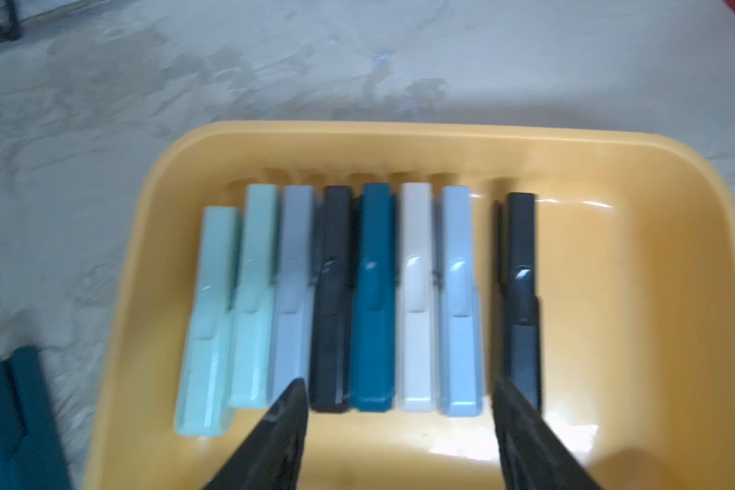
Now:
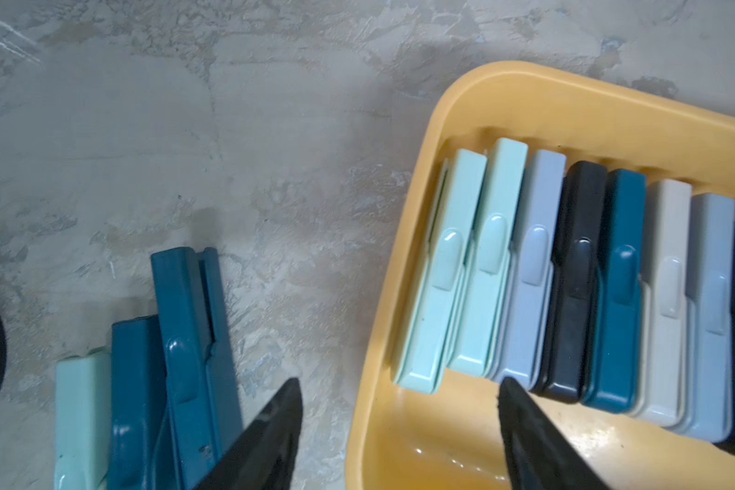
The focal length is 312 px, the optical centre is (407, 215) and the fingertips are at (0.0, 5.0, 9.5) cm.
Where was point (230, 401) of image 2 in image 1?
[55, 485]
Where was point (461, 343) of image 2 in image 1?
[232, 383]
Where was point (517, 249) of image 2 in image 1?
[277, 283]
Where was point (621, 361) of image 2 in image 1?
[377, 363]
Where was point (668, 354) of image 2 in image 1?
[419, 346]
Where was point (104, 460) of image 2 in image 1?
out of view
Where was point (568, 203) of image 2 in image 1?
[321, 228]
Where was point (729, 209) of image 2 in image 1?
[466, 197]
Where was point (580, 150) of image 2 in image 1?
[339, 172]
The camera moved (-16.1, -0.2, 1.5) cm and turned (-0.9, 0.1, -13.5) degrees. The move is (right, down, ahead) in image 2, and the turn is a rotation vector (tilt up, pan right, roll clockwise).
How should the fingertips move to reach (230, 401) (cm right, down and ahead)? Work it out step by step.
Same point in image 1: (55, 485)
Lens distortion: small
Without the rotation = (55, 485) rotated by (0.9, -0.1, 13.5) degrees = (5, 389)
Shift in x = 5 - 230 = -225 px
Pixels from centre = 5 - 407 = -402 px
Depth = (focal length * move right - pixels from centre * move ahead) / shift = (312 * (-16.1) - (-402) * 1.5) / (-225) = (-5023.2 - (-603)) / (-225) = -4420.2 / (-225) = 19.6 cm
Right of the camera ~ -11.1 cm
Down from the camera ~ 11.0 cm
Offset = (right, down, depth) - fingertips = (-11.1, 11.0, 19.6) - (0.0, 5.0, 9.5) = (-11.1, 6.0, 10.1) cm
Would the fingertips close on that exact spot? no
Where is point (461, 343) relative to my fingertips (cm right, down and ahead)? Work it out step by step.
Same point in image 1: (232, 383)
Lens distortion: small
Without the rotation = (232, 383) rotated by (0.9, -0.1, 13.5) degrees = (199, 332)
Shift in x = 199 - 461 = -262 px
Pixels from centre = 199 - 407 = -208 px
Depth = (focal length * move right - pixels from centre * move ahead) / shift = (312 * (-16.1) - (-208) * 1.5) / (-262) = (-5023.2 - (-312)) / (-262) = -4711.2 / (-262) = 18.0 cm
Right of the camera ~ 3.2 cm
Down from the camera ~ 6.9 cm
Offset = (right, down, depth) - fingertips = (3.2, 6.9, 18.0) - (0.0, 5.0, 9.5) = (3.2, 1.9, 8.5) cm
Would the fingertips close on that exact spot? no
